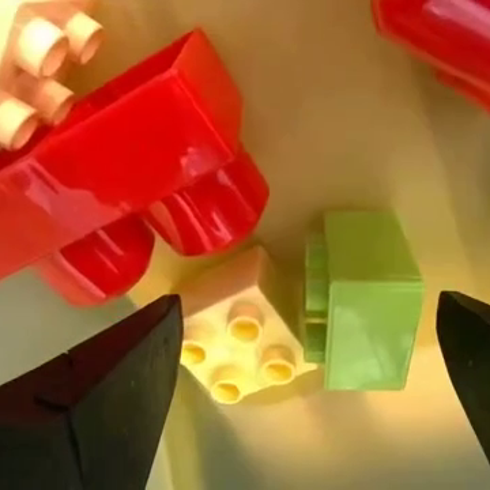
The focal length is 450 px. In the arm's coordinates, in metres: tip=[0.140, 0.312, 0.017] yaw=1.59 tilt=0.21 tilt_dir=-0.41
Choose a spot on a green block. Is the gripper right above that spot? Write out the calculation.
Green block: at (362, 300)
Spot straight below the gripper: (321, 318)
Gap right in the image ≈ 0.008 m
Gap up in the image ≈ 0.015 m
Image right, in the arm's axes = (cos(yaw), sin(yaw)) = (cos(1.59), sin(1.59)) = (-0.019, 1.000)
Image up, in the arm's axes = (-sin(yaw), cos(yaw)) = (-1.000, -0.019)
Move = gap right * image right + gap up * image up = 0.008 * (-0.019, 1.000) + 0.015 * (-1.000, -0.019) = (-0.015, 0.008) m
New position = tip + move = (0.140, 0.312) + (-0.015, 0.008) = (0.125, 0.320) m
Distance to move = sqrt((-0.015)^2 + 0.008^2) = 0.017 m
Lined up (within 0.02 m)? 0.017 < 0.02, so yes
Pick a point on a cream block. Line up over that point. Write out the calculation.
Cream block: at (237, 327)
Spot straight below the gripper: (321, 318)
Gap right in the image ≈ -0.021 m
Gap up in the image ≈ -0.004 m
Image right, in the arm's axes = (cos(yaw), sin(yaw)) = (cos(1.59), sin(1.59)) = (-0.019, 1.000)
Image up, in the arm's axes = (-sin(yaw), cos(yaw)) = (-1.000, -0.019)
Move = gap right * image right + gap up * image up = -0.021 * (-0.019, 1.000) + (-0.004) * (-1.000, -0.019) = (0.004, -0.021) m
New position = tip + move = (0.140, 0.312) + (0.004, -0.021) = (0.144, 0.291) m
Distance to move = sqrt(0.004^2 + (-0.021)^2) = 0.021 m
Already lined up (within 0.02 m)? 0.021 >= 0.02, so no
